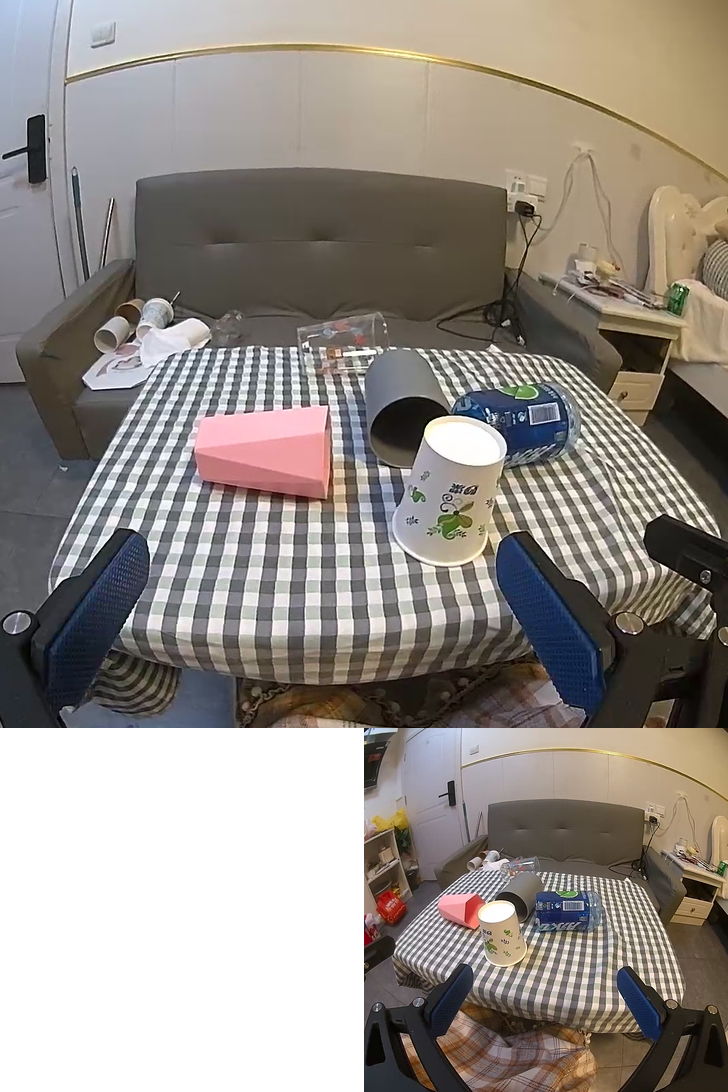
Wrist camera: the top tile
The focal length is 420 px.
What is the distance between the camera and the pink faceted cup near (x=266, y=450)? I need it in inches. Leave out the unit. 11.4
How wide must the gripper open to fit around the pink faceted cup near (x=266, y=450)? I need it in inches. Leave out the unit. 2.3
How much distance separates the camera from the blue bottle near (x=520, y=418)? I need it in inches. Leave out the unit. 12.4
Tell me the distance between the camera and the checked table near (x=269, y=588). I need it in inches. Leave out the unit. 9.6
